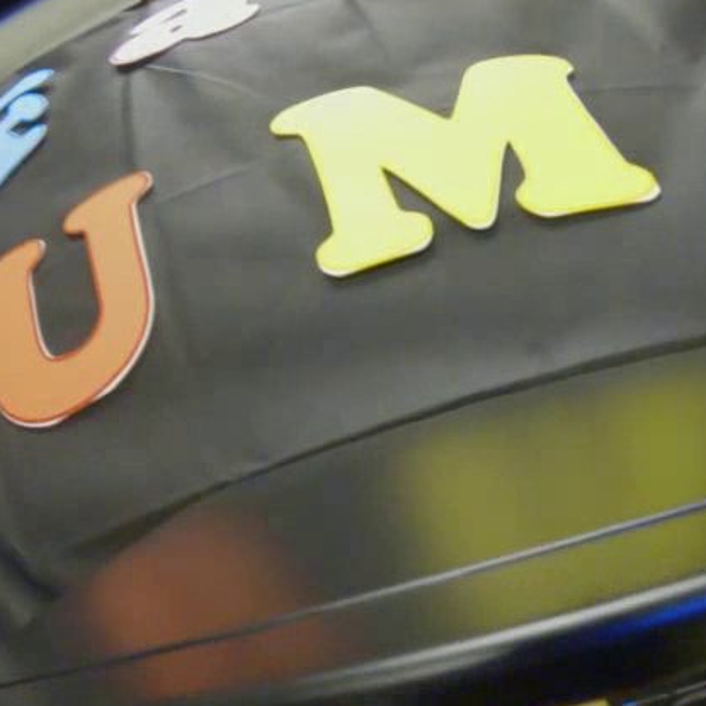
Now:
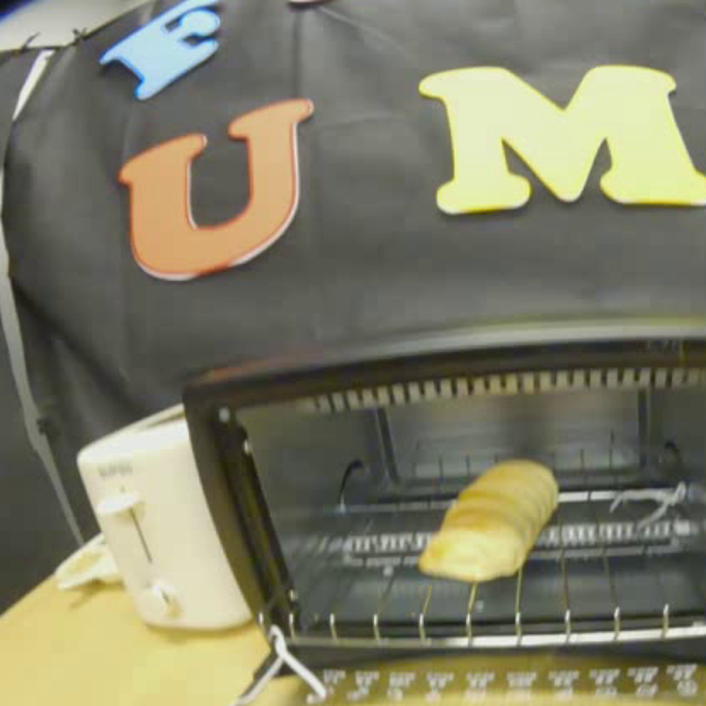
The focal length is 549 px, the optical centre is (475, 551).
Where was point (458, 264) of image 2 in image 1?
[363, 341]
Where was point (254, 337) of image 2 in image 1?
[144, 483]
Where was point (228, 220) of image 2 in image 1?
[83, 340]
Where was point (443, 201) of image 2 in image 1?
[326, 263]
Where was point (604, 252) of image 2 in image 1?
[542, 287]
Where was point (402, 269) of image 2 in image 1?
[294, 363]
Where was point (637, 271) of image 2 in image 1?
[591, 303]
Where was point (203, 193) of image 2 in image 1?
[50, 311]
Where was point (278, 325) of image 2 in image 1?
[166, 463]
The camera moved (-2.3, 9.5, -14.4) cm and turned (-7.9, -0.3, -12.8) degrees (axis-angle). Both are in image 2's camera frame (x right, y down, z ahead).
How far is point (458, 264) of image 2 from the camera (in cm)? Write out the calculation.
Match in image 1: (363, 341)
Lens distortion: too large to triangulate
Depth by eye ≈ 57.0 cm
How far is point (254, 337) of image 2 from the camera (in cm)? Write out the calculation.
Match in image 1: (144, 483)
Lens distortion: too large to triangulate
Depth by eye ≈ 62.0 cm
